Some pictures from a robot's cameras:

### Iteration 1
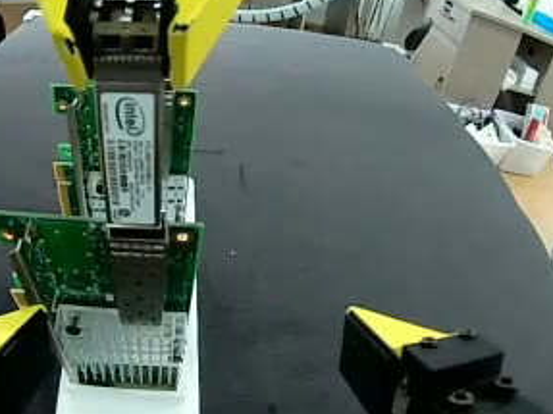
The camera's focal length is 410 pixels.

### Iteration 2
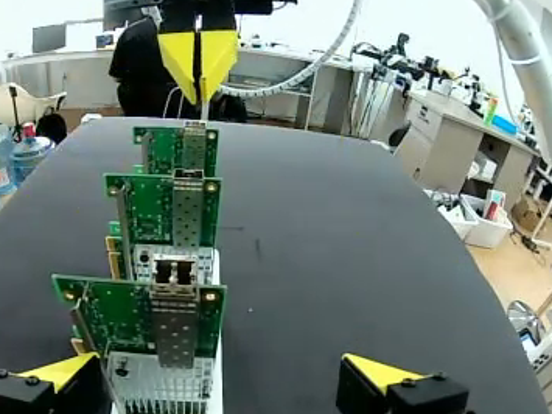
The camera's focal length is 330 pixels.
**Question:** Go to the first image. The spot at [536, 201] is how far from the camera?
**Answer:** about 190.7 cm

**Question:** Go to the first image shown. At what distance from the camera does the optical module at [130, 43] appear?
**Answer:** about 7.4 cm

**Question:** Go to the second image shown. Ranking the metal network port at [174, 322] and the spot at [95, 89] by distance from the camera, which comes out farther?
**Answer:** the spot at [95, 89]

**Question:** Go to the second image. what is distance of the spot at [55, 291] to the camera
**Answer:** about 24.8 cm

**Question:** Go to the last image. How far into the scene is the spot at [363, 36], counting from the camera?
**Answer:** about 266.4 cm

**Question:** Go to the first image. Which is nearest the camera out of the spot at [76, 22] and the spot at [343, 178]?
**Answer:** the spot at [76, 22]

